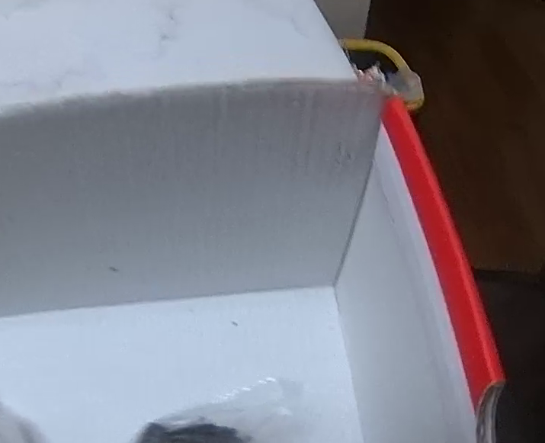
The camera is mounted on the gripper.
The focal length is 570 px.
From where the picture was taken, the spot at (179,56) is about 350 mm away.
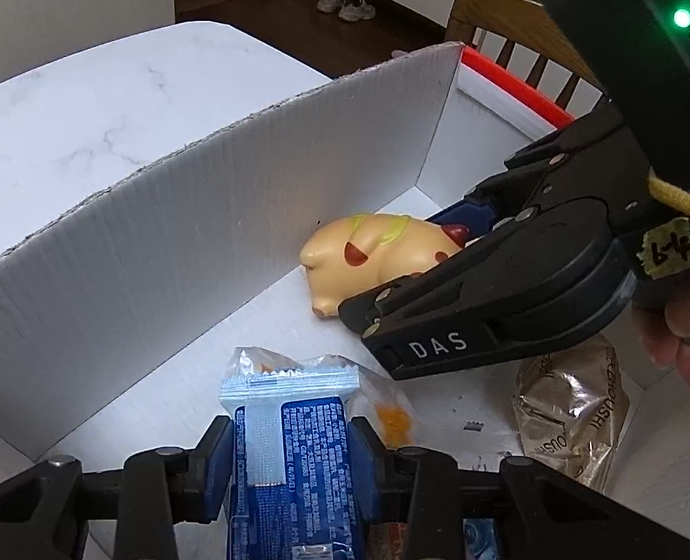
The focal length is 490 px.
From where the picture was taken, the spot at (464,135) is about 264 mm away.
